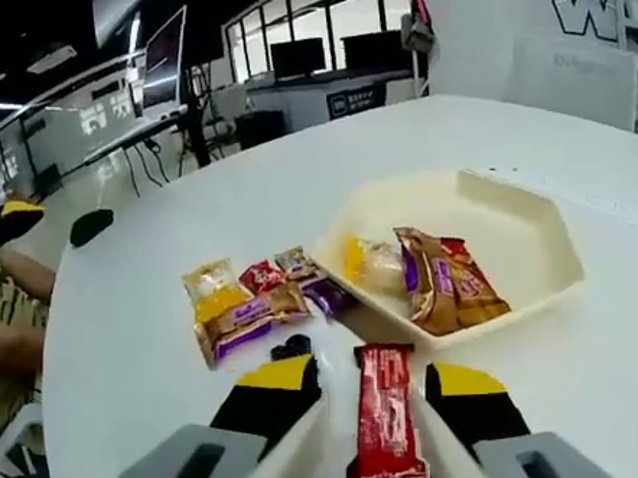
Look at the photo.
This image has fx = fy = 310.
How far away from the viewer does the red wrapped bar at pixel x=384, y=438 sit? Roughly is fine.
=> It's roughly 11 cm from the lens.
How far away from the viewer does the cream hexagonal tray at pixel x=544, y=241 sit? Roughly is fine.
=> It's roughly 21 cm from the lens.
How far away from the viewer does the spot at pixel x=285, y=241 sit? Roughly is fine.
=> It's roughly 31 cm from the lens.
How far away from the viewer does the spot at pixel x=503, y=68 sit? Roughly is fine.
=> It's roughly 181 cm from the lens.
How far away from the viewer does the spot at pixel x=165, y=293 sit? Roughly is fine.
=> It's roughly 27 cm from the lens.
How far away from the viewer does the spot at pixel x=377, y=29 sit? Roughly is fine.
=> It's roughly 309 cm from the lens.
